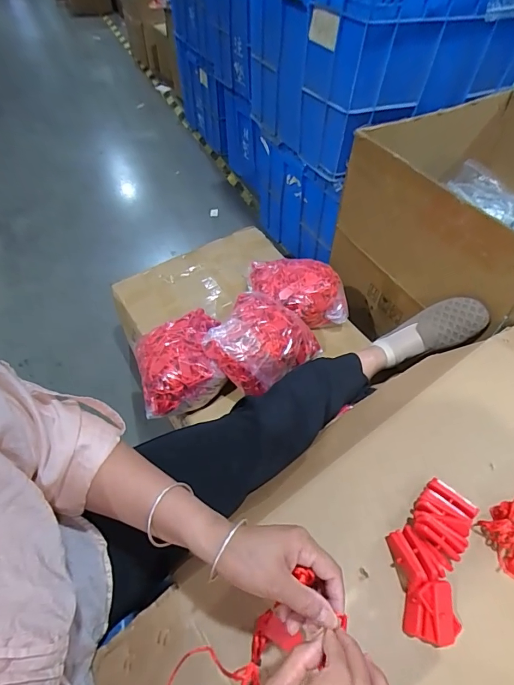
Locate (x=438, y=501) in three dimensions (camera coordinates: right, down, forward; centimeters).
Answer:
(22.2, 19.4, 49.1)

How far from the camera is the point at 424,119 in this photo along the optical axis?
0.987 meters

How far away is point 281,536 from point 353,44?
0.973 m

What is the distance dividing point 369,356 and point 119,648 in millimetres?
595

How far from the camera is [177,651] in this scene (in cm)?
42.8

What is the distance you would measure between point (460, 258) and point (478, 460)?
438 mm

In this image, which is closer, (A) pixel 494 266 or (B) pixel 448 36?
(A) pixel 494 266

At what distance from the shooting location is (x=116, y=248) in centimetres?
157.9

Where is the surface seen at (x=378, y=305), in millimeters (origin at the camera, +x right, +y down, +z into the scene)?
(325, -98, 1073)

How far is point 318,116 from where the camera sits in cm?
104.9

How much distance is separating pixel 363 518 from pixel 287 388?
0.735 feet

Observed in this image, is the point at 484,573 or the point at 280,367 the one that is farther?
the point at 280,367

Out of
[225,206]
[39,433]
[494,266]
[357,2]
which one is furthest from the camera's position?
[225,206]

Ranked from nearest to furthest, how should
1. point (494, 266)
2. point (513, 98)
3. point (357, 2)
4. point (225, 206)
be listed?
point (494, 266) < point (357, 2) < point (513, 98) < point (225, 206)

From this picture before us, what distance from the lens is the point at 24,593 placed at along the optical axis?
0.282 metres

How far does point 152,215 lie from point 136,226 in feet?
0.272

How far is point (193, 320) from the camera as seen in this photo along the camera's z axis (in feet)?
2.803

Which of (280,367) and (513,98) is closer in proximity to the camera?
(280,367)

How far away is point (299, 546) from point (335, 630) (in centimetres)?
6.8

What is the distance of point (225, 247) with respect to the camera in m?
1.140

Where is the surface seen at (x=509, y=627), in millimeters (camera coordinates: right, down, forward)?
(269, 304, 429)

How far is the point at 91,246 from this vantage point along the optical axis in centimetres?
155.7

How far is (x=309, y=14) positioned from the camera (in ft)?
2.976
